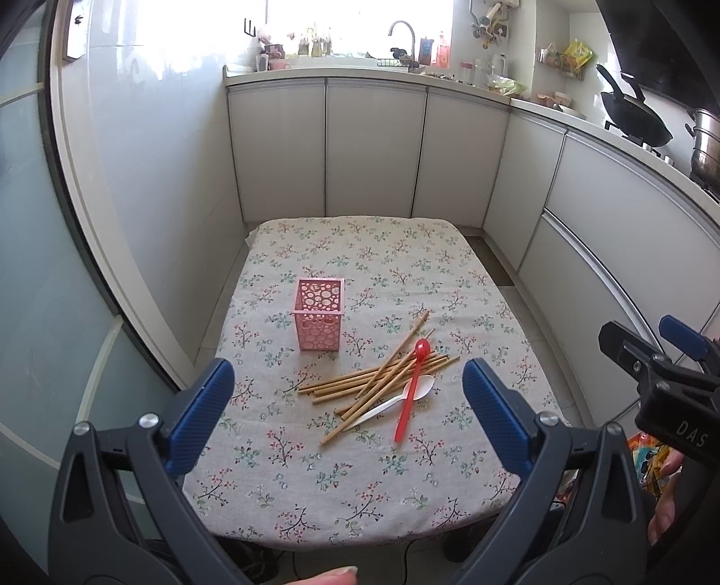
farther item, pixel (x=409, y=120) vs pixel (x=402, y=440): Pixel (x=409, y=120)
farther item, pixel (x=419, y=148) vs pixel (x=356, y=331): Pixel (x=419, y=148)
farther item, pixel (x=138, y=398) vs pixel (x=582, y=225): Pixel (x=582, y=225)
